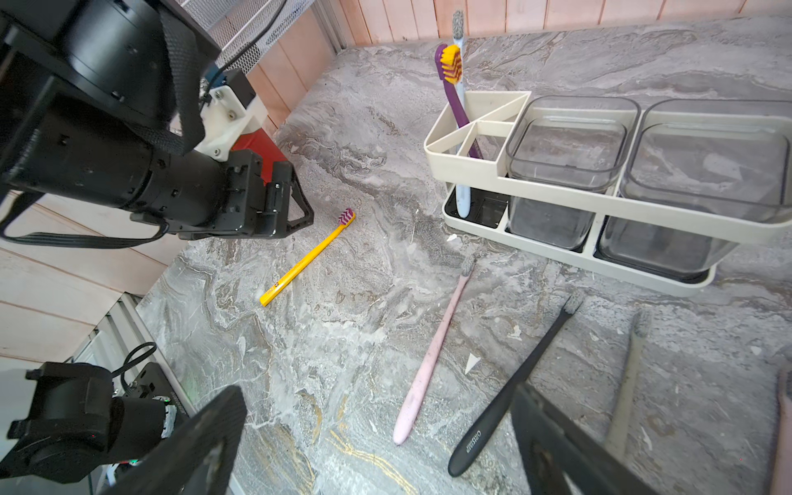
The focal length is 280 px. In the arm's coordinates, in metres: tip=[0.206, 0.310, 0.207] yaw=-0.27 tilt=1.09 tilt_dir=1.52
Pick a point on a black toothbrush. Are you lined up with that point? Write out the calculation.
Black toothbrush: pixel (474, 440)
Where the gripper would land, going straight down: (466, 427)
Error right in the picture ≈ 0.006 m
Error up in the picture ≈ -0.010 m
Picture right, in the arm's axes = (cos(yaw), sin(yaw)) = (cos(-0.27), sin(-0.27)) = (0.964, -0.267)
Picture up, in the arm's axes = (-sin(yaw), cos(yaw)) = (0.267, 0.964)
Move = error right × picture right + error up × picture up = 0.006 × (0.964, -0.267) + (-0.010) × (0.267, 0.964) = (0.003, -0.011) m
Target = tip + move = (0.206, 0.310) + (0.003, -0.011) = (0.209, 0.299) m
Distance to move = √(0.003² + (-0.011)²) = 0.011 m
Lined up (within 0.02 m)? 0.011 < 0.02, so yes
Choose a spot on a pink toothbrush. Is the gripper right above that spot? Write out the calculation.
Pink toothbrush: pixel (413, 399)
Where the gripper would land, going straight down: (466, 427)
Error right in the picture ≈ -0.044 m
Error up in the picture ≈ 0.021 m
Picture right, in the arm's axes = (cos(yaw), sin(yaw)) = (cos(-0.27), sin(-0.27)) = (0.964, -0.267)
Picture up, in the arm's axes = (-sin(yaw), cos(yaw)) = (0.267, 0.964)
Move = error right × picture right + error up × picture up = -0.044 × (0.964, -0.267) + 0.021 × (0.267, 0.964) = (-0.037, 0.032) m
Target = tip + move = (0.206, 0.310) + (-0.037, 0.032) = (0.169, 0.342) m
Distance to move = √((-0.037)² + 0.032²) = 0.049 m
Lined up (within 0.02 m)? 0.049 ≥ 0.02, so no
